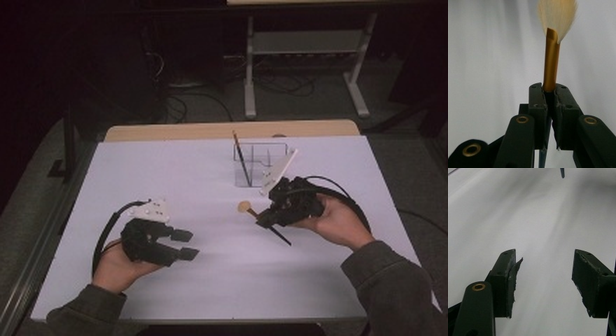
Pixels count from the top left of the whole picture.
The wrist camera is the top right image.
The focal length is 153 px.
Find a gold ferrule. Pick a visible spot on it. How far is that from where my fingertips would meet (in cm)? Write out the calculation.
Where the fingertips would meet: pixel (543, 92), depth ≈ 11.2 cm
Gold ferrule: pixel (552, 66), depth ≈ 9.2 cm
Ahead = object depth - fingertip depth = 9.2 - 11.2 = -2.0 cm
Right of the fingertips ≈ 0.3 cm
Down from the fingertips ≈ -1.7 cm
Total distance = sqrt(ahead^2 + right^2 + down^2) = sqrt((-2.0)^2 + 0.3^2 + (-1.7)^2) = 2.6 cm
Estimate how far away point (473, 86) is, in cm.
22.6
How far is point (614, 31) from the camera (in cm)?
24.3
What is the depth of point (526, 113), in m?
0.086
